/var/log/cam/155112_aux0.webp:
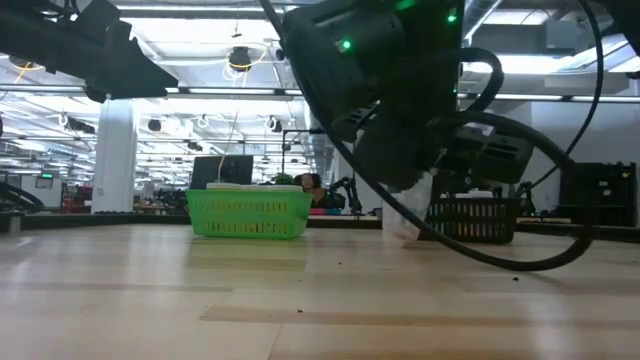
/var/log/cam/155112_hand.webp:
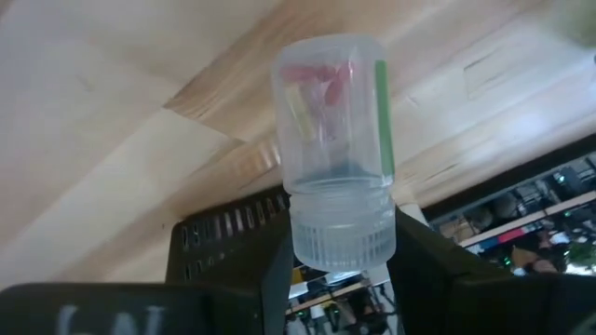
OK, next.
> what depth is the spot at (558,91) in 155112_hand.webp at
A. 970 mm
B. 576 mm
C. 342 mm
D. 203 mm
D.
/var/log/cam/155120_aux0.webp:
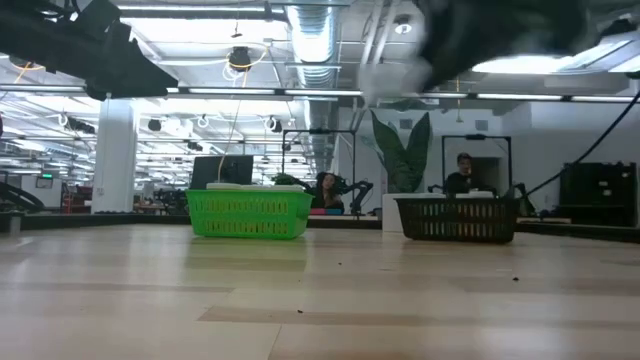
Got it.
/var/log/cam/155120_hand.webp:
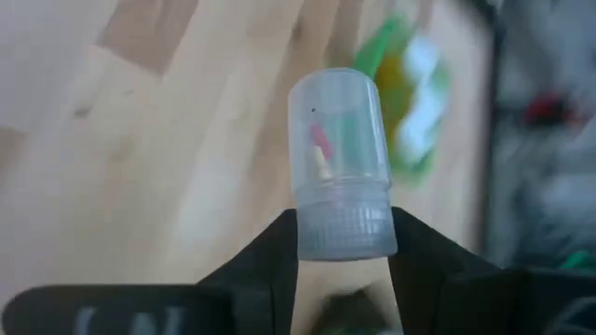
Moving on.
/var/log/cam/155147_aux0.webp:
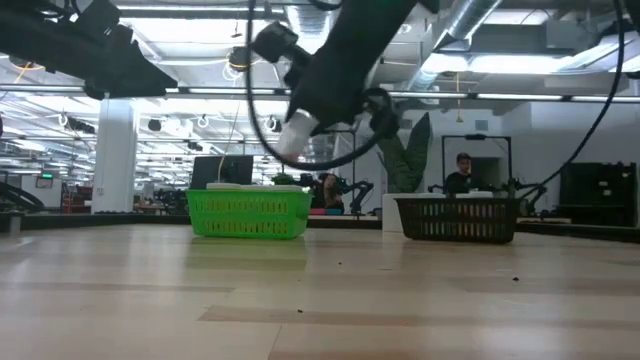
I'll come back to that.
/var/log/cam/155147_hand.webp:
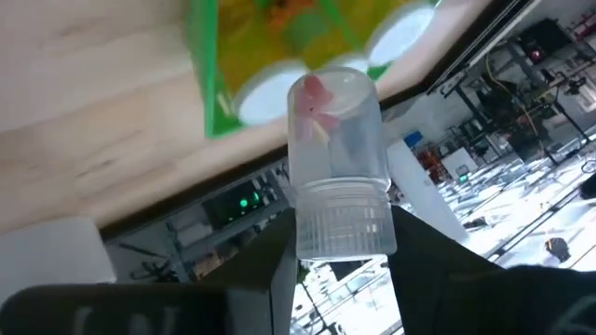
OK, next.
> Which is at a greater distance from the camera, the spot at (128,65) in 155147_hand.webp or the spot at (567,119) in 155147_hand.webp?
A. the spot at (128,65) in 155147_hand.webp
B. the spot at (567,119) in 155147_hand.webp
B.
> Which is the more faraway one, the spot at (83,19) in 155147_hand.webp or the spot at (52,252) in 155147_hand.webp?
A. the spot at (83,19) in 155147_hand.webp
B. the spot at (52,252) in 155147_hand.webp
B.
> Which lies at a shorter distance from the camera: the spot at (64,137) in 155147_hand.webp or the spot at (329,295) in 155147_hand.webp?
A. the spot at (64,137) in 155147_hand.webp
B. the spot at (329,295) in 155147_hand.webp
A.
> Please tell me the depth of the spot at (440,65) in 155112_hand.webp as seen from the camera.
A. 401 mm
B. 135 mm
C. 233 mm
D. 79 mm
B.
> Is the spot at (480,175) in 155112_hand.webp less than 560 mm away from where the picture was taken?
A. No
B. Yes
B.
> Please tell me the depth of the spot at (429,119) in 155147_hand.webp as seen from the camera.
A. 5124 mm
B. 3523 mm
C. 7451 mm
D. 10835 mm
B.
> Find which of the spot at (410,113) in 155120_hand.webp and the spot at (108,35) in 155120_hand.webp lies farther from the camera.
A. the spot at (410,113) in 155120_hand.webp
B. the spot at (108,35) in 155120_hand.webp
A.
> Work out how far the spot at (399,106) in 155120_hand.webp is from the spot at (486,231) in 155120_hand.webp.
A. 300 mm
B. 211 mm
A.
